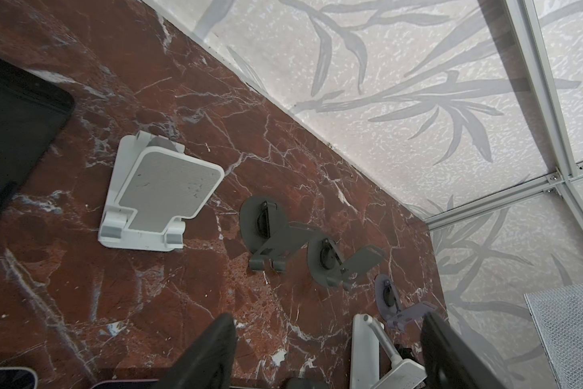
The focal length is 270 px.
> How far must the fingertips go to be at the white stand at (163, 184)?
192 mm.
